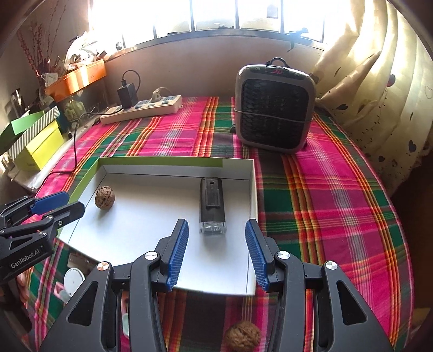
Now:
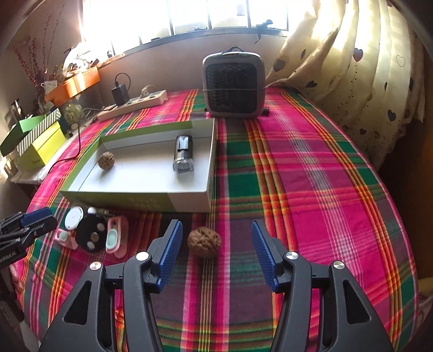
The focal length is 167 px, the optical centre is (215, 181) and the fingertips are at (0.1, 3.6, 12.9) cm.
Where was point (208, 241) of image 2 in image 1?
[251, 341]
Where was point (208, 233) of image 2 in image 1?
[250, 333]
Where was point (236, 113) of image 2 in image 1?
[274, 146]
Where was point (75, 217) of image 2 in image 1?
[76, 282]
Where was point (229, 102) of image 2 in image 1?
[266, 131]
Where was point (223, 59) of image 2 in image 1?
[266, 76]
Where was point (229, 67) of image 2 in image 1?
[273, 87]
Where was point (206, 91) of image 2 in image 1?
[239, 112]
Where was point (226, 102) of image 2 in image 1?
[262, 131]
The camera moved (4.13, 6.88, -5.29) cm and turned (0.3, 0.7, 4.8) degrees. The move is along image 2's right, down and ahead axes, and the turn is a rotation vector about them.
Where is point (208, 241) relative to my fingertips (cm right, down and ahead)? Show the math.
Match in image 1: (251, 341)
Lens distortion: too large to triangulate
Depth by eye ≈ 13.2 cm
Right of the camera ≈ -0.5 cm
Down from the camera ≈ 4.9 cm
Offset = (right, down, depth) - fingertips = (-0.5, 4.9, 13.2) - (0.1, 3.6, 12.9) = (-0.6, 1.3, 0.3) cm
Between the fingers? maybe
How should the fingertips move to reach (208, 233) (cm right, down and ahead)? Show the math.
Match in image 1: (250, 333)
Lens distortion: too large to triangulate
Depth by eye ≈ 13.7 cm
Right of the camera = (x - centre x) × depth / focal length = (208 - 215) × 13.7 / 167 = -0.6 cm
Down from the camera = (y - centre y) × depth / focal length = (233 - 181) × 13.7 / 167 = 4.3 cm
Offset = (right, down, depth) - fingertips = (-0.6, 4.3, 13.7) - (0.1, 3.6, 12.9) = (-0.7, 0.7, 0.8) cm
Between the fingers? maybe
